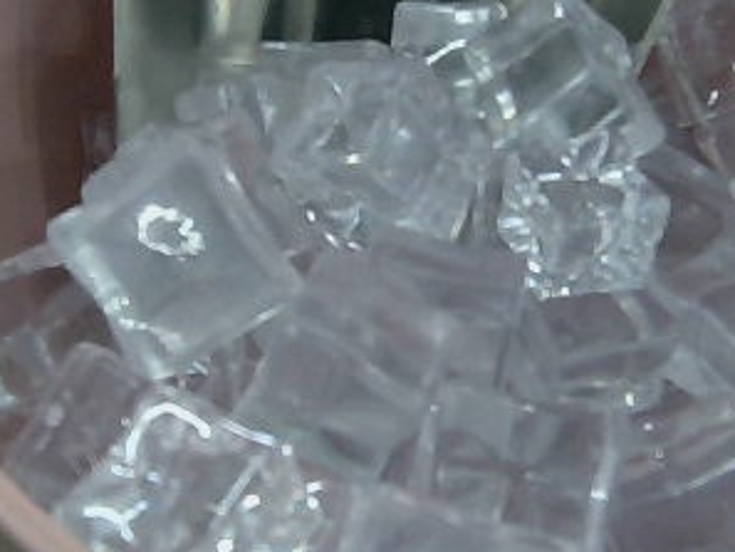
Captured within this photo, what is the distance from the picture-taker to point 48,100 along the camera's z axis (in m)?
0.20

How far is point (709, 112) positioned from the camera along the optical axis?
0.22 metres

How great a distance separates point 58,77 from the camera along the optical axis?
20.7cm

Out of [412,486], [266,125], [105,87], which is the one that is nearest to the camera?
[412,486]

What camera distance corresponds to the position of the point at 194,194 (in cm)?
17.6

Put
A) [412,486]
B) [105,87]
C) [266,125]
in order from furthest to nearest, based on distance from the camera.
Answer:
[105,87]
[266,125]
[412,486]

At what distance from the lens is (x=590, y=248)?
201mm

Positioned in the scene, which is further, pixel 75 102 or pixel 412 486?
pixel 75 102

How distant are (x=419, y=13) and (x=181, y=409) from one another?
3.27 inches

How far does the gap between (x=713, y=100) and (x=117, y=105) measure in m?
0.11

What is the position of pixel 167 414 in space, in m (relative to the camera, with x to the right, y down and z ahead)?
(-0.028, 0.020, 0.163)

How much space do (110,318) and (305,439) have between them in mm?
33

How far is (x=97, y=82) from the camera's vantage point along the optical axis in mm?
214

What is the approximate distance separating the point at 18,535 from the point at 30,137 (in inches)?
3.65

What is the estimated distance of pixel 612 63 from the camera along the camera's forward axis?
21.1 centimetres

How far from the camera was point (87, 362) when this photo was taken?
0.549 ft

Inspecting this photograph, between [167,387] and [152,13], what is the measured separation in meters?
0.07

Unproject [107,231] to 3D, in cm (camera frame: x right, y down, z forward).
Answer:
(-3.9, -0.7, 17.2)

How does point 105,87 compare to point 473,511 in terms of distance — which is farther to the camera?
point 105,87

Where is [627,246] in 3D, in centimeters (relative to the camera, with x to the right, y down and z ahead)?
(4.6, -0.5, 20.4)

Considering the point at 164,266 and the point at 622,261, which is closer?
the point at 164,266

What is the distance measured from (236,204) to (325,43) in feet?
0.14

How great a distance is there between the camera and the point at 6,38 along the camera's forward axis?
0.20m
